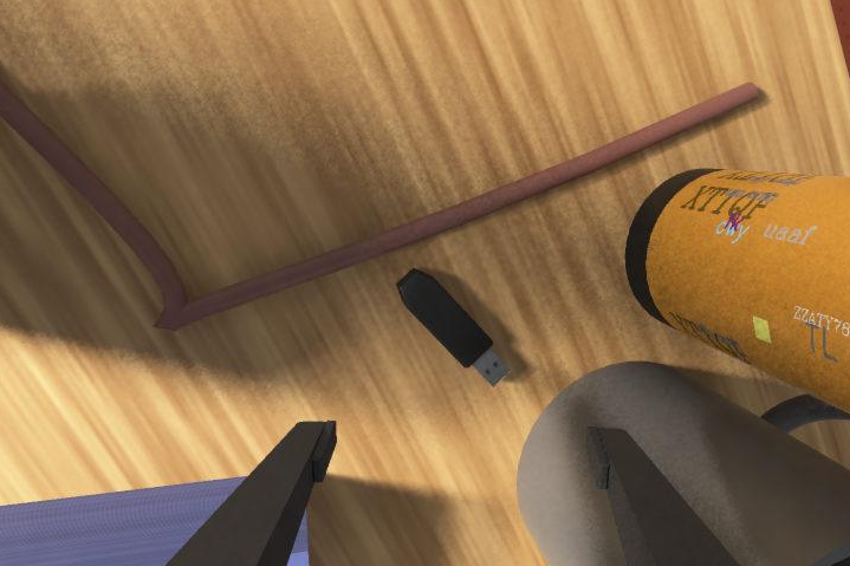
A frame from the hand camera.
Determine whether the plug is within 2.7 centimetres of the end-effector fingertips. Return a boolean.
False
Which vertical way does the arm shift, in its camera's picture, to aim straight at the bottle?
up
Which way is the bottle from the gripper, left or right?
right
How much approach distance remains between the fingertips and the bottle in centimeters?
1.0
